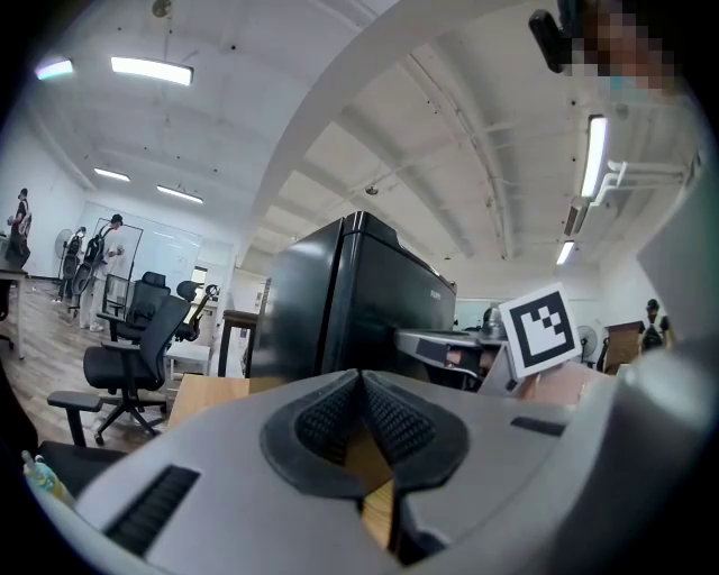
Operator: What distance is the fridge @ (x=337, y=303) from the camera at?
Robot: 19.0 centimeters
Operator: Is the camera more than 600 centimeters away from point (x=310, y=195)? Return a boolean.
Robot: false
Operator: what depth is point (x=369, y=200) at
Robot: 395.2 centimeters
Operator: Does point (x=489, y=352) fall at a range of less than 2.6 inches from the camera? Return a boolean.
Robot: false
